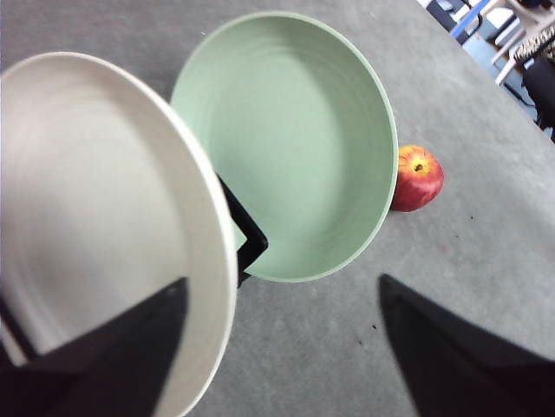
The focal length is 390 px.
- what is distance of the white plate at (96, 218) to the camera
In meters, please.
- ~0.229 meters
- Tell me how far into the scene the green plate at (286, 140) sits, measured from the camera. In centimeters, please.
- ~30.2 centimeters
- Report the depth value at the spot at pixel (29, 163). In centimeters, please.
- ~23.2 centimeters
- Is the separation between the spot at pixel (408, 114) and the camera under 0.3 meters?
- no
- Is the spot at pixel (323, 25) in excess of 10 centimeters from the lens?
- yes
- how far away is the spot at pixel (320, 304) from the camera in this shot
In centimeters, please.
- ~37.4 centimeters
